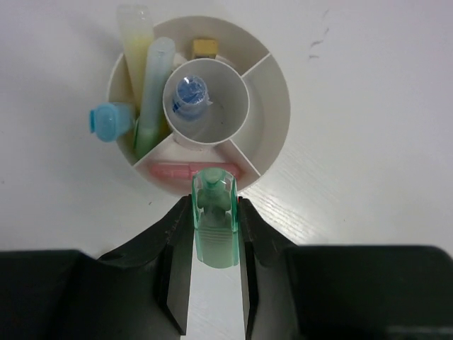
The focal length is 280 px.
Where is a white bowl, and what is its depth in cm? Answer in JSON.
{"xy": [277, 106], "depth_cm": 25.3}
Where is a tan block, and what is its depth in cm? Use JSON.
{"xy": [206, 47], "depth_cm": 24.7}
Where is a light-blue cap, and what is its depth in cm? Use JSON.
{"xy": [107, 122], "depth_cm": 16.4}
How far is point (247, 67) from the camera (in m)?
0.258
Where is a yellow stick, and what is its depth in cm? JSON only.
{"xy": [135, 42], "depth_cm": 19.1}
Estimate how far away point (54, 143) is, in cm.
28.5
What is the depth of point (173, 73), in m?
0.190
